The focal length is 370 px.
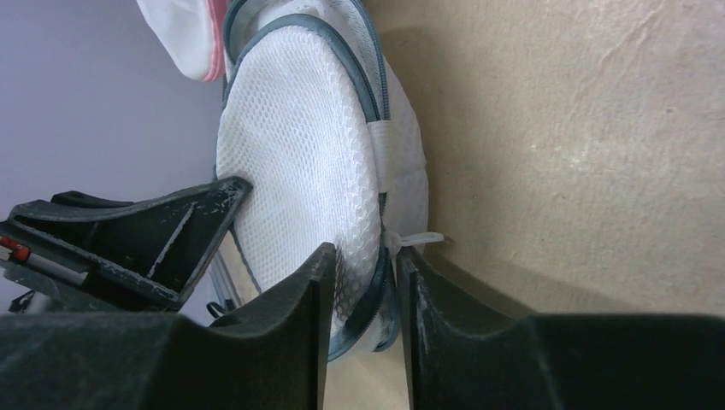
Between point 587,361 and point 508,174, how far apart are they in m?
0.102

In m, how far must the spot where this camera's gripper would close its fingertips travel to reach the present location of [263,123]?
0.097

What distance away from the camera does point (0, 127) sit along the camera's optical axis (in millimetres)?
518

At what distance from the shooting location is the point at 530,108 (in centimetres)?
11.9

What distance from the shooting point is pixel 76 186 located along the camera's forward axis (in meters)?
0.578

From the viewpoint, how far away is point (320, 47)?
0.140 meters

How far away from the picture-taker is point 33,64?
515mm

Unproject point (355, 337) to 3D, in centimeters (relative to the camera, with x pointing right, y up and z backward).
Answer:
(-0.5, -4.6, -13.6)

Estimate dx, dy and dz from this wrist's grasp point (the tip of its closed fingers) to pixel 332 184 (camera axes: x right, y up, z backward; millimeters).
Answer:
(-14, 26, -1)

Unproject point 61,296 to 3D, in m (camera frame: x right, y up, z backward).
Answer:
(-0.166, -0.046, -0.197)

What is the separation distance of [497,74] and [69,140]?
26.07 inches

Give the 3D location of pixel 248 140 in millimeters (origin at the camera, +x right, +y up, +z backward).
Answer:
(-70, 41, -214)

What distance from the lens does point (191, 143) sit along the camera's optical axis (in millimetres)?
638

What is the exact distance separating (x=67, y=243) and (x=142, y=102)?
18.54 inches

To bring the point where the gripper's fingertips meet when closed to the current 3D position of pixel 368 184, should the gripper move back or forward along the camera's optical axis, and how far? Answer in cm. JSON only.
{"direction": "back", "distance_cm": 2.1}

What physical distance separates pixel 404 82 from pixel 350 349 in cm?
12.1

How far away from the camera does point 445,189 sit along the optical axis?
0.506ft

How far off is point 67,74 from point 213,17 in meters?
0.502

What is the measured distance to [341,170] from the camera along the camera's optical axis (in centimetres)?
13.7

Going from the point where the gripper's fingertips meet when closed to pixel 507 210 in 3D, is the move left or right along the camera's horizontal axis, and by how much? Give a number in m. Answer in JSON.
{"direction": "right", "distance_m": 0.049}

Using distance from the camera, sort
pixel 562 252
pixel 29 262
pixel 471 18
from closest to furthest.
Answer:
pixel 562 252
pixel 471 18
pixel 29 262

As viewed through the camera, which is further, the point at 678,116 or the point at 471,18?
the point at 471,18

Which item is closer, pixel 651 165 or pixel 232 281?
pixel 651 165

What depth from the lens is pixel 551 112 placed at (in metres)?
0.113

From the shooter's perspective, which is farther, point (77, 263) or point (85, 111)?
point (85, 111)

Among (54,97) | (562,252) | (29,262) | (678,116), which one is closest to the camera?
(678,116)

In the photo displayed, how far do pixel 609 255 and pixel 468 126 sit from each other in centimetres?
6.7
